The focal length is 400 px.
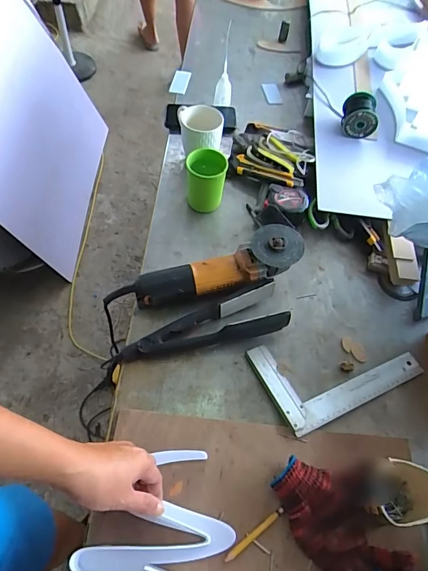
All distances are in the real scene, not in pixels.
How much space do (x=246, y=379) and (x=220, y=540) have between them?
8.57 inches

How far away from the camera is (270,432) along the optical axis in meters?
0.581

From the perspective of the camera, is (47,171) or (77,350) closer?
(77,350)

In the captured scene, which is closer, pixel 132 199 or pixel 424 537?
pixel 424 537

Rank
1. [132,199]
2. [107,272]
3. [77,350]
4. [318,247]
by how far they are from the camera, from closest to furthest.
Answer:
[318,247]
[77,350]
[107,272]
[132,199]

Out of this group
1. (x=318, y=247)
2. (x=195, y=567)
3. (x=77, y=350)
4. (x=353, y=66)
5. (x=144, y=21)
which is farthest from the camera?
(x=144, y=21)

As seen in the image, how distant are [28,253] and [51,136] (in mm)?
696

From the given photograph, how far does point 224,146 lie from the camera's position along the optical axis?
0.916 meters

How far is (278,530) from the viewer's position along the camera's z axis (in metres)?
0.516

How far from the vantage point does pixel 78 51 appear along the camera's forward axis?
7.639 ft

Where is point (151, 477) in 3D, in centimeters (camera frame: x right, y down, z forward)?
(-7.6, 23.2, 48.9)

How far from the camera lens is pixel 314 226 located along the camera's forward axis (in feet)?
2.552

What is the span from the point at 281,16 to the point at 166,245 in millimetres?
909

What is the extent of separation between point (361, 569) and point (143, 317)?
463 mm

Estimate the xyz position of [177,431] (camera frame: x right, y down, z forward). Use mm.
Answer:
(-52, 207, 573)

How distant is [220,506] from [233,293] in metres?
0.302

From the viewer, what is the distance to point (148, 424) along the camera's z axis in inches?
22.64

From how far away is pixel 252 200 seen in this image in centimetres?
82.6

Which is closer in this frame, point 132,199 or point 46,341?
point 46,341

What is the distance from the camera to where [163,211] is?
31.90 inches

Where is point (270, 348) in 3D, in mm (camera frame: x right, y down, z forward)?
(93, 104, 671)

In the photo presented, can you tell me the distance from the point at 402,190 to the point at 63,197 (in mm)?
1579

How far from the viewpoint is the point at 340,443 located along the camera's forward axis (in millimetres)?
578
